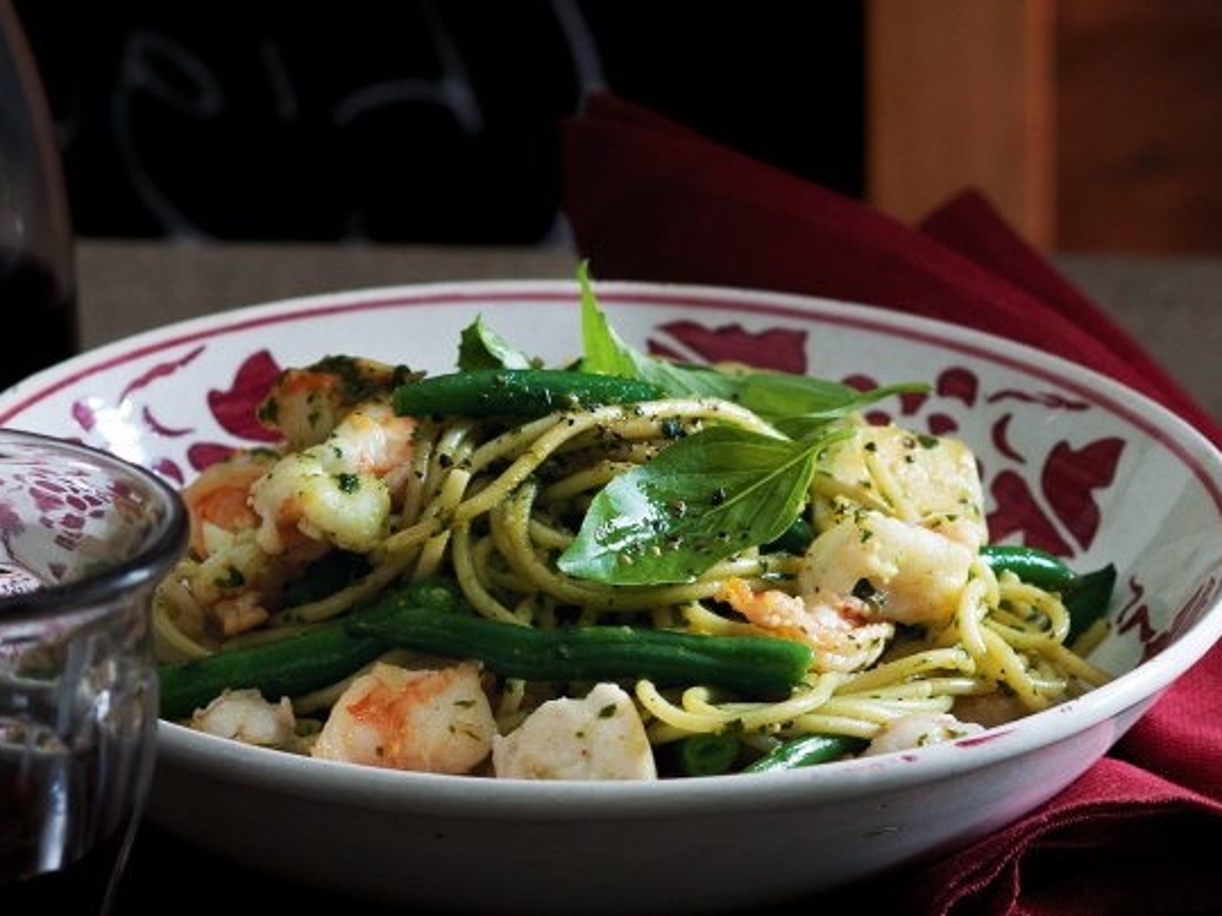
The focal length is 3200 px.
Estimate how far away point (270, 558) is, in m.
0.58
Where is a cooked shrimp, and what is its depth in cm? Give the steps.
Pixel: (411, 719)
Endpoints: (320, 731), (490, 713)
Apparent size = sqrt((490 - 320)^2 + (731 - 713)^2) = 171 px
True size: about 2.8 cm
Distance = focal length * true size / apparent size = 3200 * 2.8 / 171 = 52.4 cm
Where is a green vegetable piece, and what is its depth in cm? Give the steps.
Pixel: (592, 649)
Endpoints: (348, 622), (805, 667)
Apparent size = sqrt((805 - 348)^2 + (667 - 622)^2) = 459 px
True size: about 7.8 cm
Distance = focal length * true size / apparent size = 3200 * 7.8 / 459 = 54.4 cm
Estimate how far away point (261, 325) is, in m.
0.70
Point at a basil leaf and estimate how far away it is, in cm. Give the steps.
Pixel: (694, 506)
Endpoints: (561, 567), (846, 434)
Apparent size = sqrt((846 - 561)^2 + (567 - 434)^2) = 315 px
True size: about 5.5 cm
Distance = focal length * true size / apparent size = 3200 * 5.5 / 315 = 55.9 cm
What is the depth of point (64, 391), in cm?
65.0
